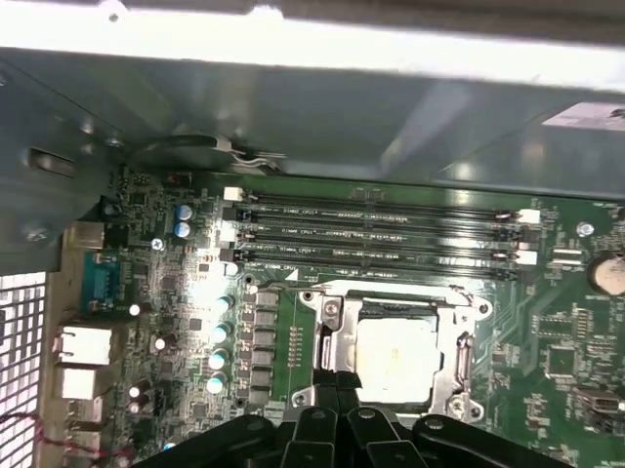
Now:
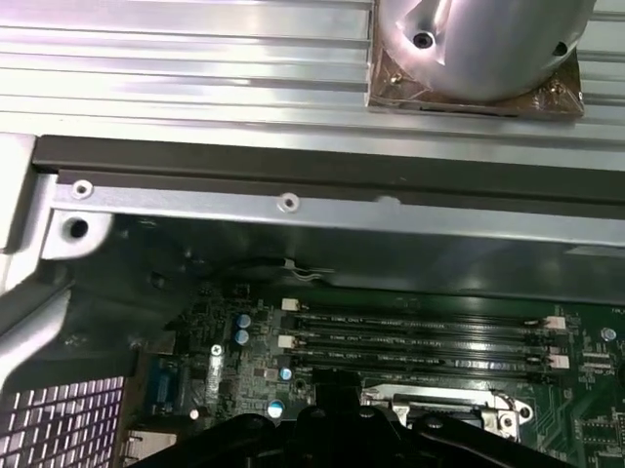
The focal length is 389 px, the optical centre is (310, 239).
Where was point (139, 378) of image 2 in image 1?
[67, 274]
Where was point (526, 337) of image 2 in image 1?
[496, 232]
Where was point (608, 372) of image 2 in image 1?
[577, 269]
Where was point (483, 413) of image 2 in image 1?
[440, 309]
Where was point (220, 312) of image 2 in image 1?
[159, 203]
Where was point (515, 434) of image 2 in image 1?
[470, 330]
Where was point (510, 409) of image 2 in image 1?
[468, 305]
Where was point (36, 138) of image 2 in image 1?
out of view
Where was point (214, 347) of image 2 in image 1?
[154, 241]
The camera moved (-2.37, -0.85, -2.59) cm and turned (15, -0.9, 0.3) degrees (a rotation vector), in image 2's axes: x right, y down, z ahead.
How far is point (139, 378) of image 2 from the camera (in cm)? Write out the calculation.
In image 1: (67, 274)
Lens distortion: small
With the camera's turn undone = (67, 274) rotated by (-15, 0.9, -0.3) degrees = (61, 382)
Parallax in x = 61 - 139 = -78 px
Pixels from centre = 61 - 310 = -249 px
Depth = (focal length * move right - pixels from centre * move ahead) / parallax = (389 * (-2.37) - (-249) * (-2.59)) / (-78) = (-921.93 - 644.91) / (-78) = -1566.84 / (-78) = 20.1 cm
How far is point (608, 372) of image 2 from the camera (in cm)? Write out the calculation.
In image 1: (577, 269)
Lens distortion: small
With the camera's turn undone = (577, 269) rotated by (-15, 0.9, -0.3) degrees = (602, 375)
Parallax in x = 602 - 608 = -6 px, too small to triangulate
Estimated depth: about 22.1 cm
